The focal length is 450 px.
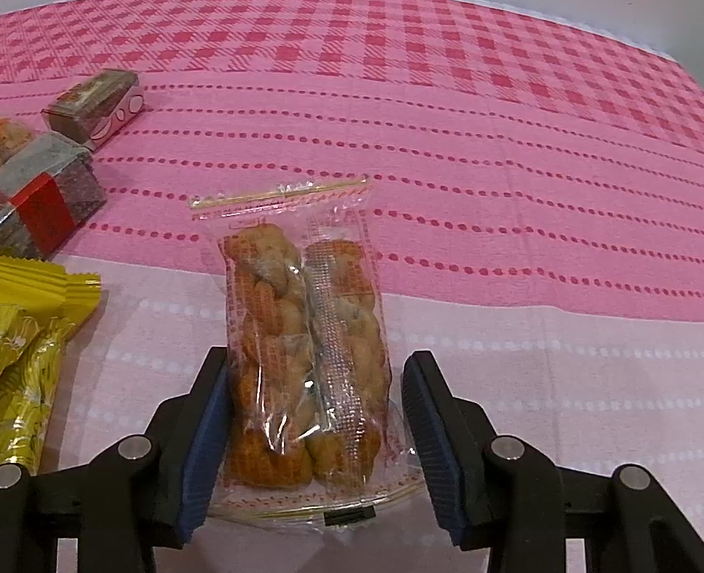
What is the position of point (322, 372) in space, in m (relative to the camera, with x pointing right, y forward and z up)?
(-0.007, 0.105, -0.020)

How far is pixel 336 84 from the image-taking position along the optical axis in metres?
0.214

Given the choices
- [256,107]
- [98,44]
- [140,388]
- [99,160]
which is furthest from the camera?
[98,44]

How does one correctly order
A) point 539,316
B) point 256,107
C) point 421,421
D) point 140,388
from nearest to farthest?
point 421,421
point 140,388
point 539,316
point 256,107

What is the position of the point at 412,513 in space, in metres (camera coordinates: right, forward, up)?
(0.017, 0.107, -0.060)

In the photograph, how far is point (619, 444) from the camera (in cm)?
11.8

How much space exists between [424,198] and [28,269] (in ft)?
0.462

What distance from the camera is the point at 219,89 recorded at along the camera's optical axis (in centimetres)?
20.7

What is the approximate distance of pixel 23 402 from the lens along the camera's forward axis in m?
0.094

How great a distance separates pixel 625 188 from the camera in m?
0.187

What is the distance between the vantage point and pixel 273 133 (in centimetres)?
18.8

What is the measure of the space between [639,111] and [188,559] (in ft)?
1.073

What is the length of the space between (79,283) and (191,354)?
40 mm

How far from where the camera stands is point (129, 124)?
189mm

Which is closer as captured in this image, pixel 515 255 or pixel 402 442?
pixel 402 442

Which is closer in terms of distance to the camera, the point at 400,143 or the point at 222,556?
the point at 222,556

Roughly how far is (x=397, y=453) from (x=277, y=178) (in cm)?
11.4

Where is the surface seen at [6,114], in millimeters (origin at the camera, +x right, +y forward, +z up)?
(-205, 195, 99)

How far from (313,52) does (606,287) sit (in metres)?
0.198

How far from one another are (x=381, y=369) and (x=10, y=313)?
9.9cm

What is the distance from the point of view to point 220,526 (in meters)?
0.101

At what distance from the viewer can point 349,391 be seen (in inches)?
4.11

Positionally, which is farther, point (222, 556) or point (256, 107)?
point (256, 107)
